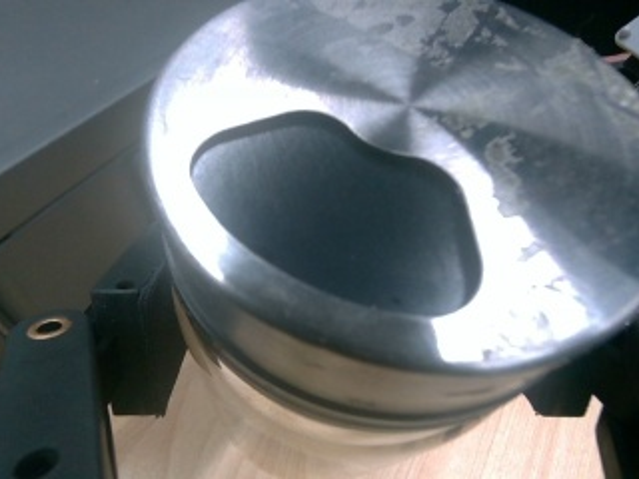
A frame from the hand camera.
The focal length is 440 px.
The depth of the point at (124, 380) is 8 cm.
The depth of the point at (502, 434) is 21 cm.
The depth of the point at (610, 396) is 8 cm.
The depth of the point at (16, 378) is 6 cm.
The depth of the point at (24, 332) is 7 cm.
